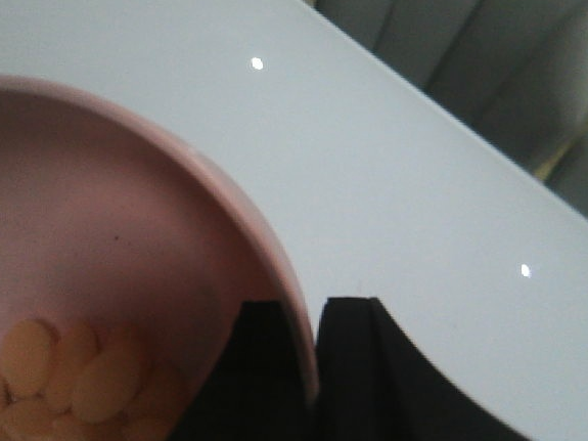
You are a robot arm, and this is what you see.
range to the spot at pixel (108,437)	14.9 cm
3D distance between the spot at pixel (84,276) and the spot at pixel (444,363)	32.8 cm
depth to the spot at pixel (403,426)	7.6 cm
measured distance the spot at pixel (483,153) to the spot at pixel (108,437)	55.9 cm
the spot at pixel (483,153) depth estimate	61.0 cm
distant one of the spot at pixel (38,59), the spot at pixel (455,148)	the spot at pixel (455,148)
